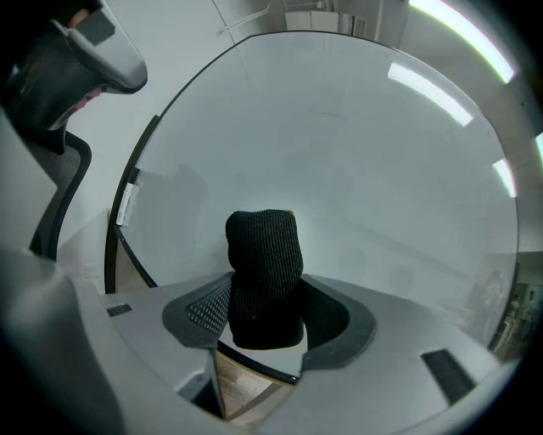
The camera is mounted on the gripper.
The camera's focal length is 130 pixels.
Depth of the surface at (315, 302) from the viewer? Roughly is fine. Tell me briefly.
Around 0.08 m.

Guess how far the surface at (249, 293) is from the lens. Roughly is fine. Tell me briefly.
It's about 0.10 m away.

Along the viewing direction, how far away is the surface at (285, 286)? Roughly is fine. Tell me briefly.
I'd say 0.09 m.

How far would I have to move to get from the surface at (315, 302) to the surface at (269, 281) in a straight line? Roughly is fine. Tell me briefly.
approx 0.04 m

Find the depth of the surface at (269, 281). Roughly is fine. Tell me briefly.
It's roughly 0.09 m from the lens.

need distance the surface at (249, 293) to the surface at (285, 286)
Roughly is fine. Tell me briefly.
My estimate is 0.03 m.

